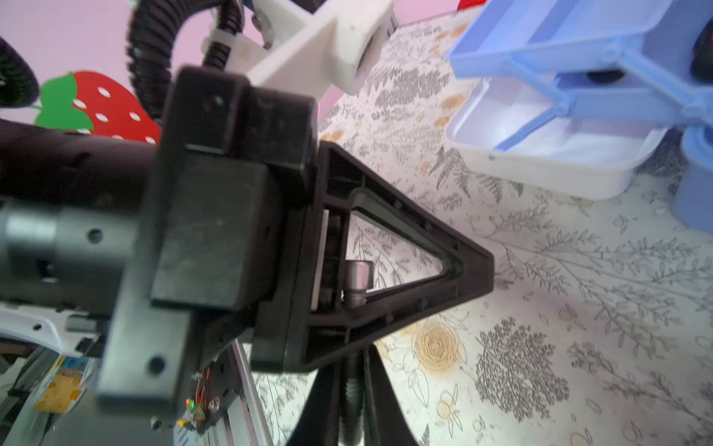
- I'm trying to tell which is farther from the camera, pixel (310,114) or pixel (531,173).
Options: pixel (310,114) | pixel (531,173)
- pixel (531,173)
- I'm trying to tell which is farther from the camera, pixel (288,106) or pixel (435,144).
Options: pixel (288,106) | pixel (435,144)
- pixel (435,144)
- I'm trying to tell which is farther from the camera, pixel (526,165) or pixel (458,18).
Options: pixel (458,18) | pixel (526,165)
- pixel (458,18)
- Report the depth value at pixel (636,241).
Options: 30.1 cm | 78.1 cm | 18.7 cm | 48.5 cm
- 18.7 cm
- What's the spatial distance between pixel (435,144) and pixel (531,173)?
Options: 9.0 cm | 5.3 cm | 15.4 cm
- 15.4 cm
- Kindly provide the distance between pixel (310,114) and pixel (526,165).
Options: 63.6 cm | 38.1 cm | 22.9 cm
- 22.9 cm
